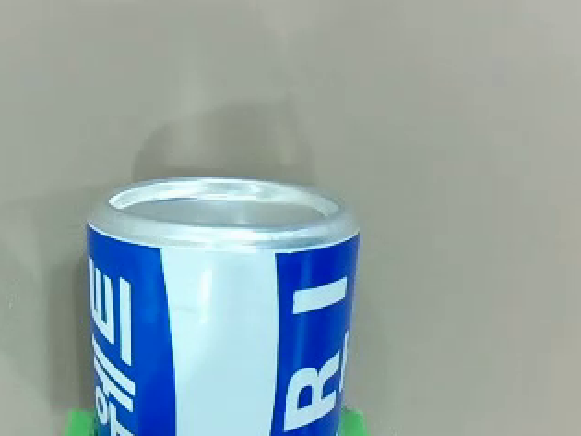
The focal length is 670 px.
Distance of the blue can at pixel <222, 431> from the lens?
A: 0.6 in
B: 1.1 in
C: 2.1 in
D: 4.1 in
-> D
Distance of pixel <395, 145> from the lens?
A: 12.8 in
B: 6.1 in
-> B
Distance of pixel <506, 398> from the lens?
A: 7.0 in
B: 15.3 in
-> A
